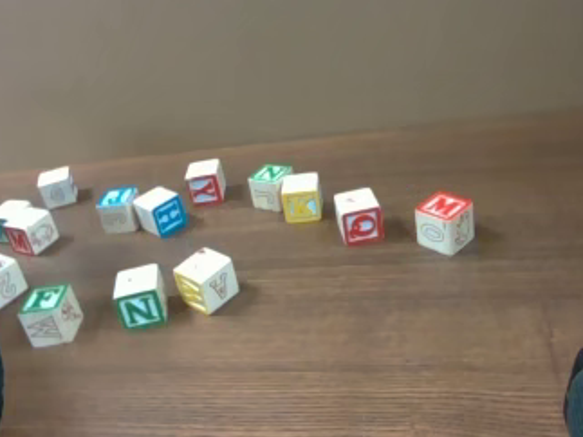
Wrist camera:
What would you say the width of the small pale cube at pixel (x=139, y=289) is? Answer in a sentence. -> The physical width of the small pale cube at pixel (x=139, y=289) comes out to 3 centimetres.
